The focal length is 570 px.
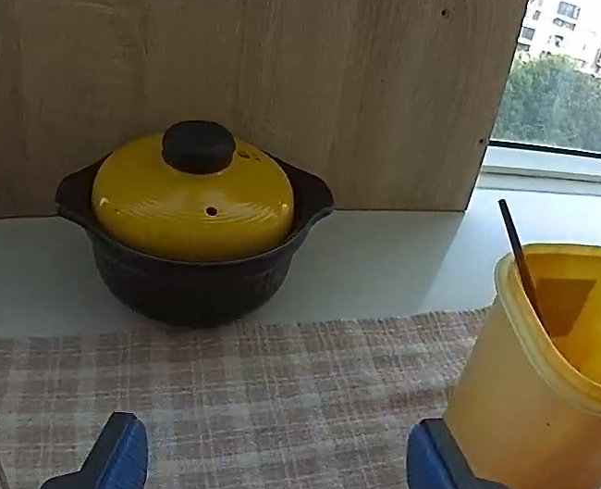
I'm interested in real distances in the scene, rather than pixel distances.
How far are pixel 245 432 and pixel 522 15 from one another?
1.457 feet

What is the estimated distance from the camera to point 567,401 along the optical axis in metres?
0.23

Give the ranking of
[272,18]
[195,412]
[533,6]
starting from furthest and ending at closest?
[533,6], [272,18], [195,412]

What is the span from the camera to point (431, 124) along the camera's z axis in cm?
53.4

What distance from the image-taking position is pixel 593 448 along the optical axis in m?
0.26

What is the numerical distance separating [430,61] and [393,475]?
354mm

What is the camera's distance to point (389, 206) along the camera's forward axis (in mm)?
579

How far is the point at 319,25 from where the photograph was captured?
45.0cm

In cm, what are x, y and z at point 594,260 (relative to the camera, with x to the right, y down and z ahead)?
(18.5, 0.8, 32.6)

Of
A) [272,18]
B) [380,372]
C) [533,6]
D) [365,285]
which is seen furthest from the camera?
[533,6]

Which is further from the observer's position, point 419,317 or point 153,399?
point 419,317

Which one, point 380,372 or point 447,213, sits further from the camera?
point 447,213

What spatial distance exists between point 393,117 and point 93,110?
10.51 inches

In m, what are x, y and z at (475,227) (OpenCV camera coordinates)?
(0.187, -0.020, 0.591)

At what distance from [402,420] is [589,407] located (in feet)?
0.53

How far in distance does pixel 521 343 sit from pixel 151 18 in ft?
1.14

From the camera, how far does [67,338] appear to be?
37.2cm

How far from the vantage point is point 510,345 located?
0.893 ft

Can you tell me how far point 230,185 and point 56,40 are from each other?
0.611 ft

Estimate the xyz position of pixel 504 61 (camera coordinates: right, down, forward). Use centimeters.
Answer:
(19.9, -18.0, 51.3)

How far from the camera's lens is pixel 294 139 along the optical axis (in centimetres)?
50.6

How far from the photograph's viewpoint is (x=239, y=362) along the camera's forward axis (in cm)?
38.5
